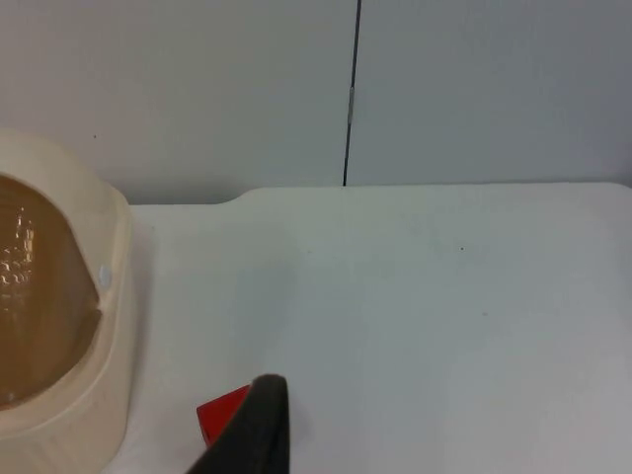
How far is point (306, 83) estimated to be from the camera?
642 mm

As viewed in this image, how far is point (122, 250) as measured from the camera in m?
0.494

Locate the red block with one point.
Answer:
(222, 415)

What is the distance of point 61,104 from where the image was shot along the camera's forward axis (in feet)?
2.122

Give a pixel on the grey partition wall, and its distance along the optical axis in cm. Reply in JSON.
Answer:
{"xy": [444, 90], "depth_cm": 66.0}

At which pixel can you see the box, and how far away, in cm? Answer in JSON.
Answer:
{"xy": [94, 336], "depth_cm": 43.9}

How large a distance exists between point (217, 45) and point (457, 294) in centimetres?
35.7

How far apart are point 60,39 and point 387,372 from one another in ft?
1.484

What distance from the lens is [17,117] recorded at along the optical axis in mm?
658

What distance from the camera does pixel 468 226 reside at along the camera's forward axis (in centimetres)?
71.7

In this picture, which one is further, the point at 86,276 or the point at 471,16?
the point at 471,16

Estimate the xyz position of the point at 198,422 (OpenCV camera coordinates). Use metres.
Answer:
(-0.103, 0.150, 0.539)

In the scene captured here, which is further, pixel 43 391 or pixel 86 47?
pixel 86 47

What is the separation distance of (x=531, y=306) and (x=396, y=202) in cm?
20.4

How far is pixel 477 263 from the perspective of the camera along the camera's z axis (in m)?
0.678

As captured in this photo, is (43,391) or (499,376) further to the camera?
(499,376)

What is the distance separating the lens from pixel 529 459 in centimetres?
52.4

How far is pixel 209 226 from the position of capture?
2.313 feet

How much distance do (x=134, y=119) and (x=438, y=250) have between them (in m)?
0.370

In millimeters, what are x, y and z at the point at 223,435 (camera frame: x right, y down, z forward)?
(-14, 27, 91)
